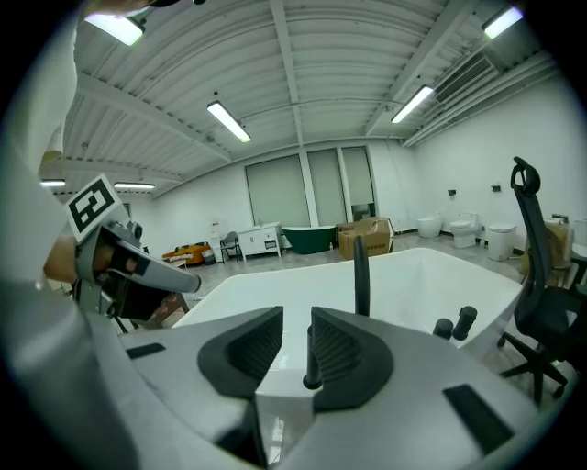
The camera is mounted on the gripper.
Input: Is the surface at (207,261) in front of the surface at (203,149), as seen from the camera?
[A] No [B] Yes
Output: A
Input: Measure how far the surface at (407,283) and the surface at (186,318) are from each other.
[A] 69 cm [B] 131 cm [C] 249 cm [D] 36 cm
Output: B
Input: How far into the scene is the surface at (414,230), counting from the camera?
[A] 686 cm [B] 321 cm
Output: B
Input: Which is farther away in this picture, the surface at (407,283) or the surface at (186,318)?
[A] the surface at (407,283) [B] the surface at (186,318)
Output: A
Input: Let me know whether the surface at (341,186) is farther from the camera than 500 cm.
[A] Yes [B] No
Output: B
